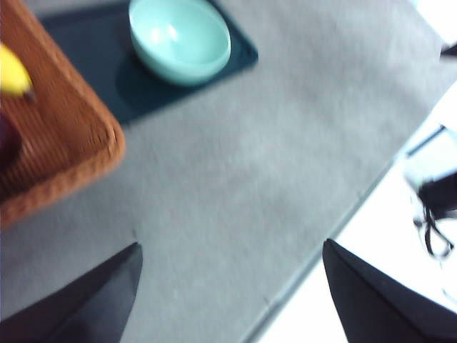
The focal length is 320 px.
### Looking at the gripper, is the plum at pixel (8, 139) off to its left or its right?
Left

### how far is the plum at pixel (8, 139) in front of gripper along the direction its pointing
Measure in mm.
141mm

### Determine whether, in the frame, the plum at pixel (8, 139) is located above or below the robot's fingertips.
Above

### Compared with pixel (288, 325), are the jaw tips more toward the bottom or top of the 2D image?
Top

